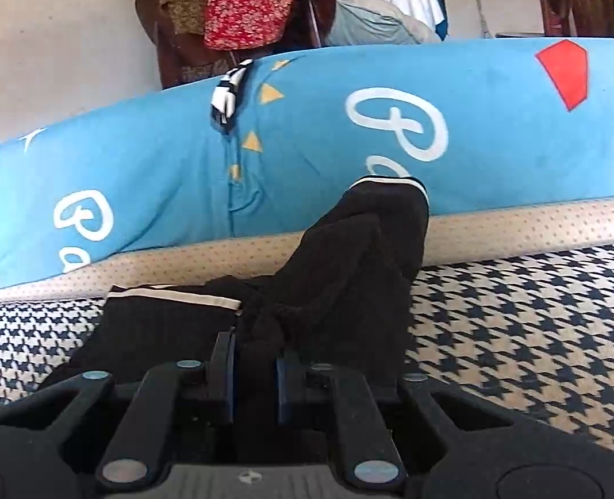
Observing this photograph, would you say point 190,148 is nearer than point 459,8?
Yes

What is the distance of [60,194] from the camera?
39.6 centimetres

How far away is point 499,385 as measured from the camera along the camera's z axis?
0.753 feet

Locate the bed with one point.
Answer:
(563, 334)

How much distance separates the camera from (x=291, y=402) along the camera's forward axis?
87 mm

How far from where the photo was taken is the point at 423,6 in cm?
134.7

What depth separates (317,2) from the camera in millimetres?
1089

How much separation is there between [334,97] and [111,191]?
22.9 centimetres

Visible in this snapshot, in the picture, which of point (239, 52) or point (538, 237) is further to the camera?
point (239, 52)

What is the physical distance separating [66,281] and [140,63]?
3.990 feet

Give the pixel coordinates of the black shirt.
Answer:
(339, 283)

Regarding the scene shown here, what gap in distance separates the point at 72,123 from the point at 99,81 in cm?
94.8

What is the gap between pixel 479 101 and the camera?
326 millimetres

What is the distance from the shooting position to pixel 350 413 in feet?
0.242

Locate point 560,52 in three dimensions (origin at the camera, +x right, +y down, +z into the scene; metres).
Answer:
(0.237, -0.174, 0.310)

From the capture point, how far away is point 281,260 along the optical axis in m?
0.355

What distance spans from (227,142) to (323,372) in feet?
0.996

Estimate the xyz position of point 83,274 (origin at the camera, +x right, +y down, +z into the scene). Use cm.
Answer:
(-22.6, 2.6, 39.3)

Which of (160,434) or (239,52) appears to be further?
(239,52)
